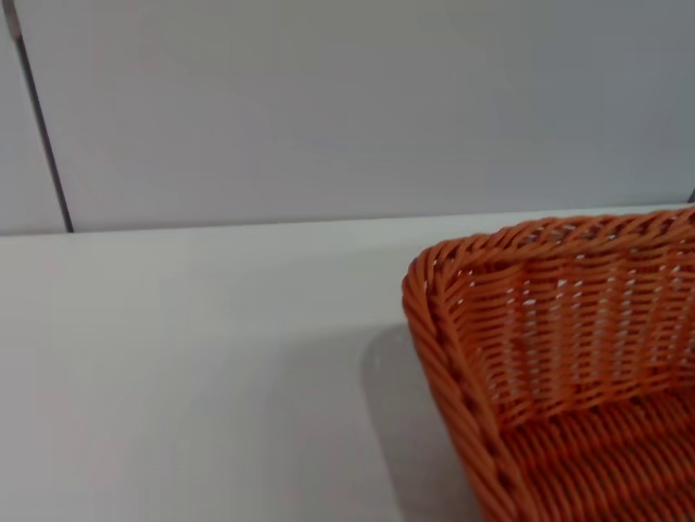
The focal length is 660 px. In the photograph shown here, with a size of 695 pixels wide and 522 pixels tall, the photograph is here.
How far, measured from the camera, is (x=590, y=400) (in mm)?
405

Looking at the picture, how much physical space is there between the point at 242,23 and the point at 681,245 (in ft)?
0.995

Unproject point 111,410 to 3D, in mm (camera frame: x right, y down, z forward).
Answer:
(-132, 85, 385)

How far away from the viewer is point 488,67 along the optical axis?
0.480 m

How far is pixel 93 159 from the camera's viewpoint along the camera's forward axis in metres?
0.480

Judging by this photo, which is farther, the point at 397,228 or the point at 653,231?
the point at 397,228

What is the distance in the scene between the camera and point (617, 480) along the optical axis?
14.23 inches

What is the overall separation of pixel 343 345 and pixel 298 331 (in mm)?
33

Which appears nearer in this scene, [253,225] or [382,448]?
[382,448]

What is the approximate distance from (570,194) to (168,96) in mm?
341

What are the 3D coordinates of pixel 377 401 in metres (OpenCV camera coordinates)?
(0.023, 0.084, 0.402)

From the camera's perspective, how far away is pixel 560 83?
0.497 metres

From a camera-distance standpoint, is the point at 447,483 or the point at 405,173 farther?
the point at 405,173

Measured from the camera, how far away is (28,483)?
34.8 centimetres

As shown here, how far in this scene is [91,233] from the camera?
514mm

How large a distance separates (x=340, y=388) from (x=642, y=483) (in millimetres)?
175

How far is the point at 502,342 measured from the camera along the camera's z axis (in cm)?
38.6

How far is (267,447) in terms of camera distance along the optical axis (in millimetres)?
372

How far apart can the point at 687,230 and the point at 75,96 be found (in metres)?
0.395

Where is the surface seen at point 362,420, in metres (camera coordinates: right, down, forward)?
(0.013, 0.092, 0.391)

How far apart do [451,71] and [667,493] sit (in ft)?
0.993
